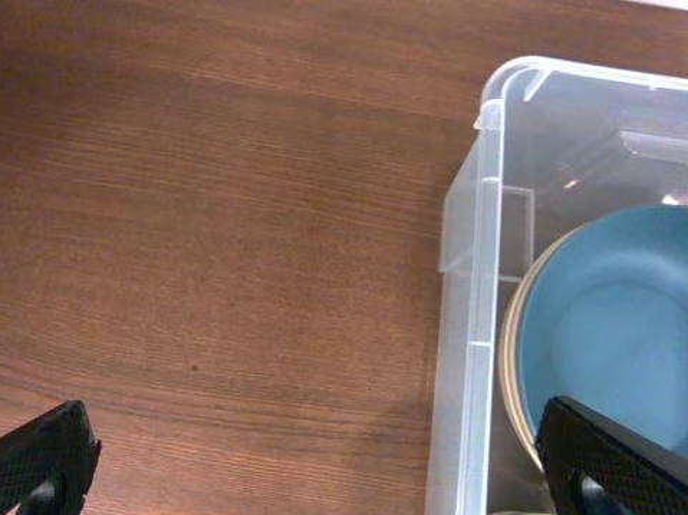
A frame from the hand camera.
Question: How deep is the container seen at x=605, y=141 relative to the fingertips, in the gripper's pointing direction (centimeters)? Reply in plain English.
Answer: Roughly 22.0 cm.

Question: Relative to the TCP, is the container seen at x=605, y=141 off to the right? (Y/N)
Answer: Y.

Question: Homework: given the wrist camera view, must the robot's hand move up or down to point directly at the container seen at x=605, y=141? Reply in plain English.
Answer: I'd say up.

